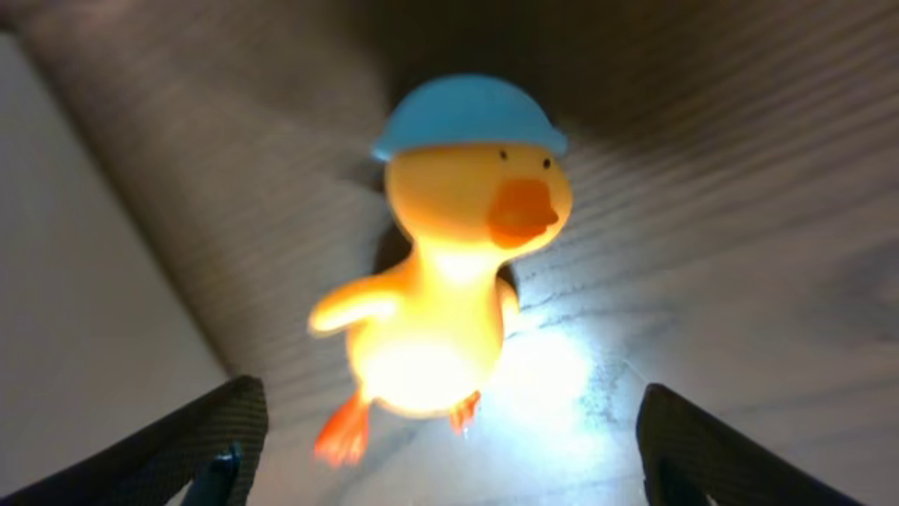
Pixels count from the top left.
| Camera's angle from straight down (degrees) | 20 |
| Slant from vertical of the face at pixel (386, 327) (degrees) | 87 |
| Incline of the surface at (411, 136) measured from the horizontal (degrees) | 37 |
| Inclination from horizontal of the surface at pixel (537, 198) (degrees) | 40 |
